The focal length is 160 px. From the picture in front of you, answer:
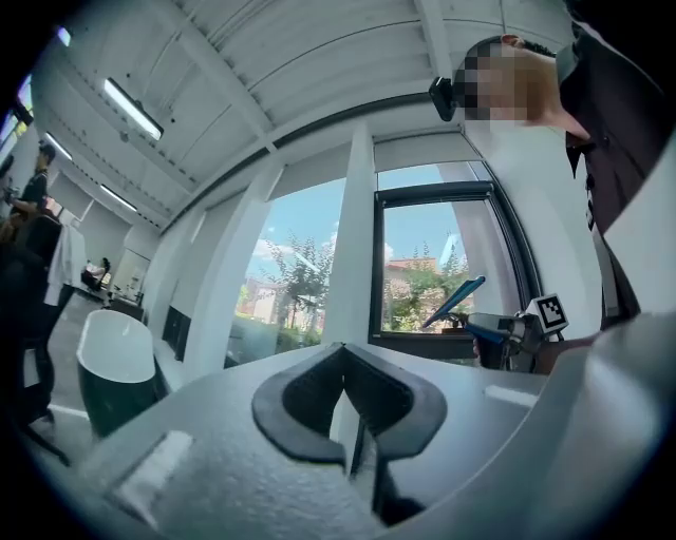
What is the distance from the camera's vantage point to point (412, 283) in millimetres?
782

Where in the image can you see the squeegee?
[454,302]

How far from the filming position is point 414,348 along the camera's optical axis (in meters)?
0.561

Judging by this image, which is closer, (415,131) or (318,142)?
(415,131)

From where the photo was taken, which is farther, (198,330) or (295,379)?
(198,330)

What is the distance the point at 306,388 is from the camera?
67 mm

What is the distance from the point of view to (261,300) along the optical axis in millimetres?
1028

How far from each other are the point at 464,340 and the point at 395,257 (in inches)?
20.74

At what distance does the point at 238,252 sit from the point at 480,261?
4.901 ft

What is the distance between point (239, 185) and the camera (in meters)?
1.731

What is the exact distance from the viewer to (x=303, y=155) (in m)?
1.356

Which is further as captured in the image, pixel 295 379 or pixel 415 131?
pixel 415 131

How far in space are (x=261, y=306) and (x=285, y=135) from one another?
5.268 feet

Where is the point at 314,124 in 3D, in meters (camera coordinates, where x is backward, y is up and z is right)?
(-1.176, 1.319, -0.253)

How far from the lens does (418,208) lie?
36.43 inches

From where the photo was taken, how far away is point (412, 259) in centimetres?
82.7

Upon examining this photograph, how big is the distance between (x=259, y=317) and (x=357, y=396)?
1100 millimetres

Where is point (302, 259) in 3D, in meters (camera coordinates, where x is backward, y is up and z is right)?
(-1.030, 0.044, -0.257)
